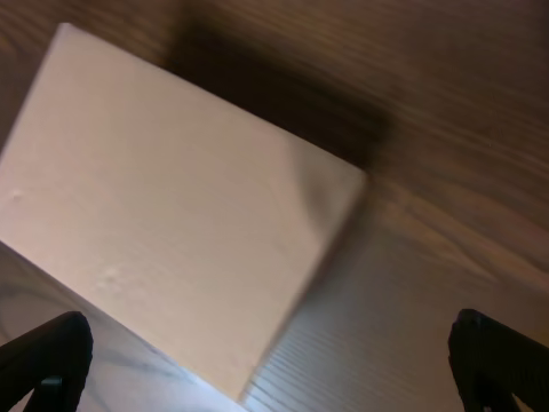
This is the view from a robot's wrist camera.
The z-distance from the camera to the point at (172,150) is 19.6cm.
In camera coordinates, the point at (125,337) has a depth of 31.3cm.
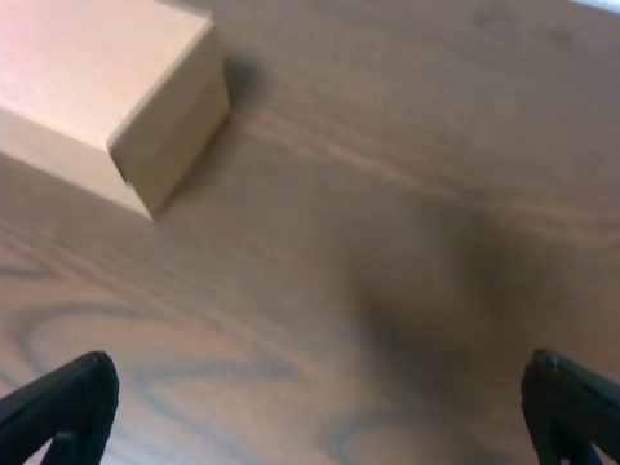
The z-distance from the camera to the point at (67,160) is 30.6cm.
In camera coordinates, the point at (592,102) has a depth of 42.6cm.
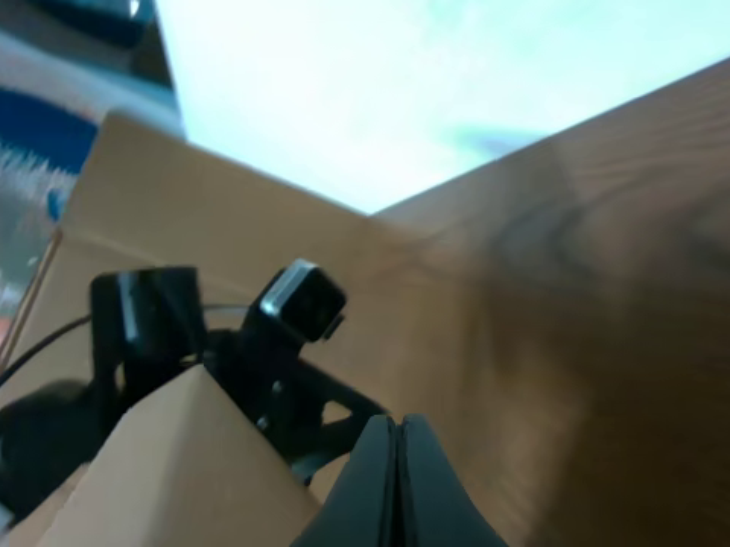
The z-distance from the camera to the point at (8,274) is 78.9cm.
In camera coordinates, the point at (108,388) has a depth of 32.2cm.
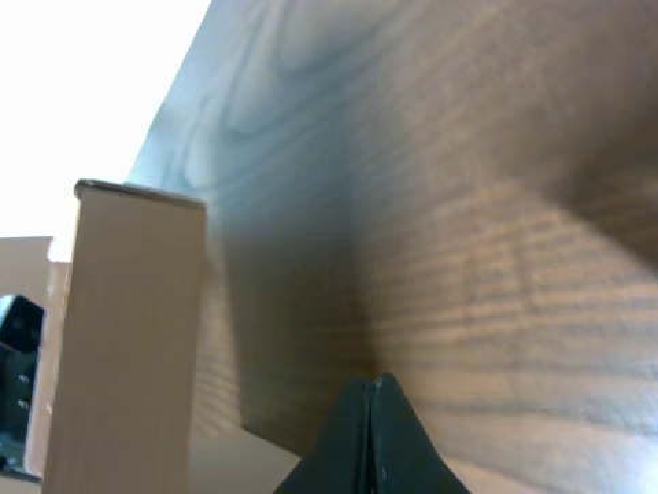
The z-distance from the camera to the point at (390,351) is 19.2cm.
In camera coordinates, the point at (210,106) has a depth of 35.5cm.
